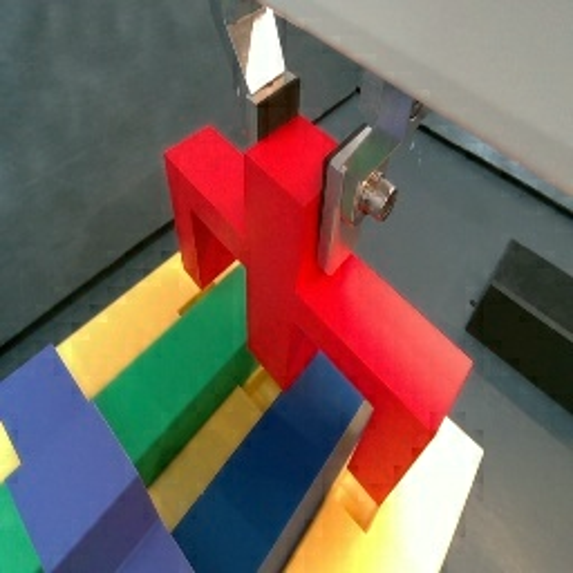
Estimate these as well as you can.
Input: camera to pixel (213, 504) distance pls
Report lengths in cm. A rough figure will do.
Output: 16 cm
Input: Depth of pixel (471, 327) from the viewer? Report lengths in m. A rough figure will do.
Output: 0.32 m
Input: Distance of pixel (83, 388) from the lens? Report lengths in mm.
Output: 210 mm
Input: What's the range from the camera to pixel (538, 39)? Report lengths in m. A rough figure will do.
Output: 0.05 m
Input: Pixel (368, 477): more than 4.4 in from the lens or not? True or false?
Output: True
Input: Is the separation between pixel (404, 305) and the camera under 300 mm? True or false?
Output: True
